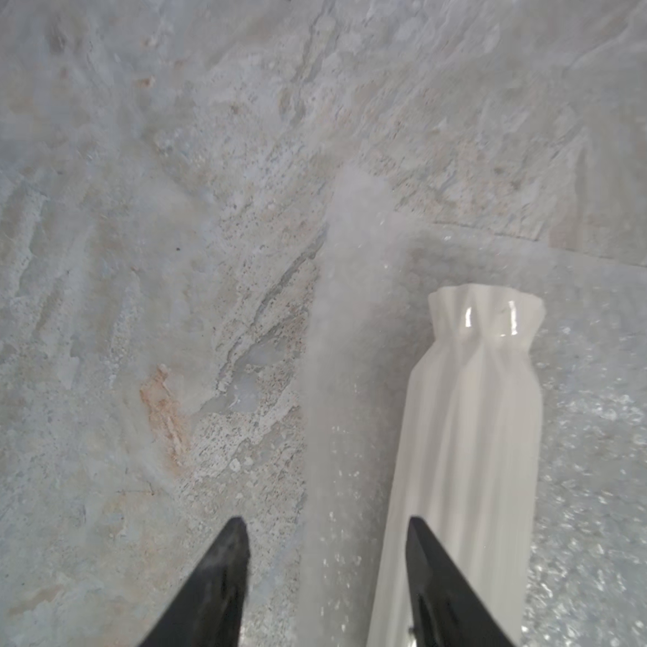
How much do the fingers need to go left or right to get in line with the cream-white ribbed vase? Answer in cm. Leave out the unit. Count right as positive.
6.1
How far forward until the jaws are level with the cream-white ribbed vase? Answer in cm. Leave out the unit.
5.5
